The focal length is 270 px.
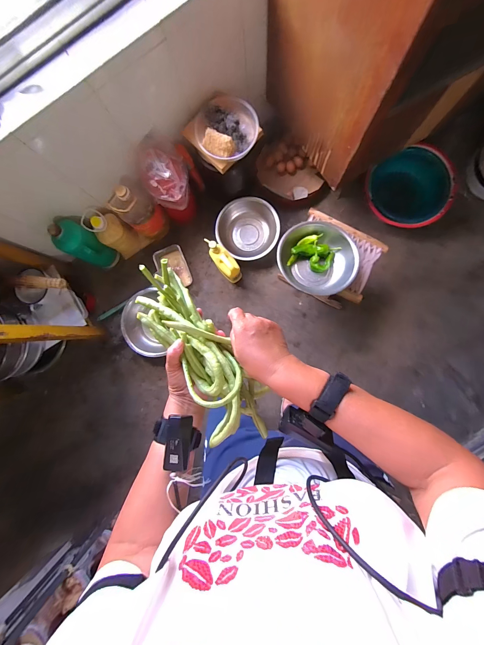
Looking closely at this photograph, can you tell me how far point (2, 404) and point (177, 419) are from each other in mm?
1401

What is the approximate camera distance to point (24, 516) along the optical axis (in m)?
1.297

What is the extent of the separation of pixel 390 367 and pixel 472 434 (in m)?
0.461

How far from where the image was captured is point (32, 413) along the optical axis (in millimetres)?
1281

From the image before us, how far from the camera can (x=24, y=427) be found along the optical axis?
1285 millimetres

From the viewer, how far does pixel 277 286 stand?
124.4cm

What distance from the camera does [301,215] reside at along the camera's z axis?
1.215 metres

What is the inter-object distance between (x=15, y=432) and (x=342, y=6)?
1912 mm

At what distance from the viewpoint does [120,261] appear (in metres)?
1.258

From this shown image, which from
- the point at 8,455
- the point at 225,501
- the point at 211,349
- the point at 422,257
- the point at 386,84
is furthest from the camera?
the point at 8,455

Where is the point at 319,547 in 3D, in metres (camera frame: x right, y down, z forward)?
(0.065, 0.190, 0.229)

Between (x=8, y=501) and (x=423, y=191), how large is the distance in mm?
2344

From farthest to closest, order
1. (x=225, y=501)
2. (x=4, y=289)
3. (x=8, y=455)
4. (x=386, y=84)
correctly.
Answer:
(x=8, y=455) > (x=4, y=289) > (x=386, y=84) > (x=225, y=501)

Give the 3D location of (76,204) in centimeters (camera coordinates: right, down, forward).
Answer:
(-62.4, -44.5, 101.9)

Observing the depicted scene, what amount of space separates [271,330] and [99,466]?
136.2 cm

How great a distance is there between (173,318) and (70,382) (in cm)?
116.5

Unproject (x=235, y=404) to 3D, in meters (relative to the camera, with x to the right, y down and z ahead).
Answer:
(-0.009, 0.112, 0.373)

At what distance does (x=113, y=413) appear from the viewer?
1.315 meters

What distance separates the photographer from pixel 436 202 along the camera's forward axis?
1.104 m

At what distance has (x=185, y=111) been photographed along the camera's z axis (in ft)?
3.192

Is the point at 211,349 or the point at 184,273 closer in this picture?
the point at 211,349

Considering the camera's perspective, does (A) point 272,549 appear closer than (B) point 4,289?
Yes

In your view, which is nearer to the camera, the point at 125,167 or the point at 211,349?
the point at 211,349
